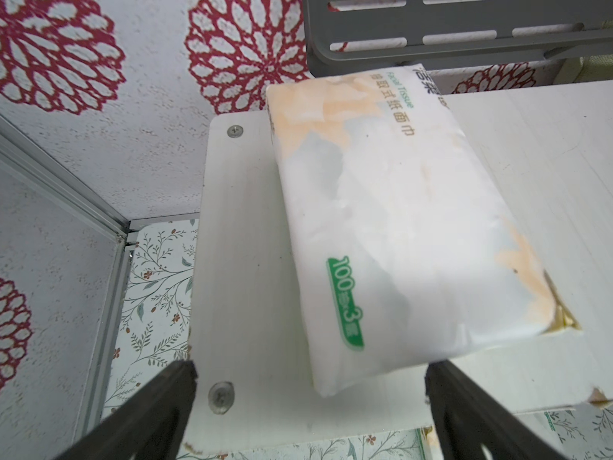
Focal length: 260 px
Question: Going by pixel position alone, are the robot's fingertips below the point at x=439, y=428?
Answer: No.

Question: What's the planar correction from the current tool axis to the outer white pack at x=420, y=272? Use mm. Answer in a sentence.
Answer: Move the gripper 34 mm right and 37 mm up.

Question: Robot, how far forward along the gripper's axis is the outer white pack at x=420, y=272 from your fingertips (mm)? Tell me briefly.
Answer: 7 mm in the pointing direction.

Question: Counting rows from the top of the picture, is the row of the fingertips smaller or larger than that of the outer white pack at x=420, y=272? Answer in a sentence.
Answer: The row number is larger for the fingertips.

